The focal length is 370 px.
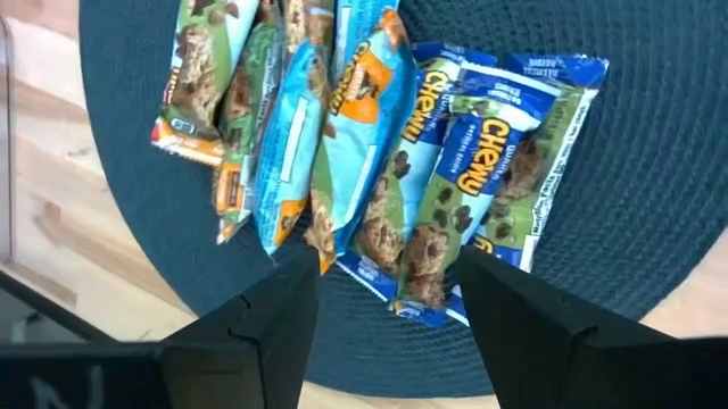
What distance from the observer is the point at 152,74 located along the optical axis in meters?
0.240

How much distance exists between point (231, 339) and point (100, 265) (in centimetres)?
31.3

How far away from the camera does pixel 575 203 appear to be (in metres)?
0.176

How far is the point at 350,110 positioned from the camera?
0.163m

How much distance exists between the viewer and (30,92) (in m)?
0.285

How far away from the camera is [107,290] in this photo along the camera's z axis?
1.001 feet

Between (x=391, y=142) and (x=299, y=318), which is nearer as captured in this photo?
(x=299, y=318)

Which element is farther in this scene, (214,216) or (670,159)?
(214,216)

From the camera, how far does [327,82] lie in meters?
0.167

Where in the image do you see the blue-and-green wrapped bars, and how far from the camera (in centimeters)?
(478,170), 15.9 centimeters

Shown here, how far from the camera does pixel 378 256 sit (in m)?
0.195

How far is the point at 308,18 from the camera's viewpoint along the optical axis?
0.174 m

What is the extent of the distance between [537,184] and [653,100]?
0.194 feet

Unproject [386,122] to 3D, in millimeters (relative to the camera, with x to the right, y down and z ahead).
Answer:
(11, -36, 168)

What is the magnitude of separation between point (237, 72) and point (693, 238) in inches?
9.09

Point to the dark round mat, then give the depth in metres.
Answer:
(637, 205), 0.168 metres

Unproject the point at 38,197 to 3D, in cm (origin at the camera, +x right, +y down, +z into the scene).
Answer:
(-27.3, -0.4, 30.9)

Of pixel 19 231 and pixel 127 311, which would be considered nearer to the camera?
pixel 127 311

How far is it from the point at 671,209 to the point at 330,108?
16.0 cm
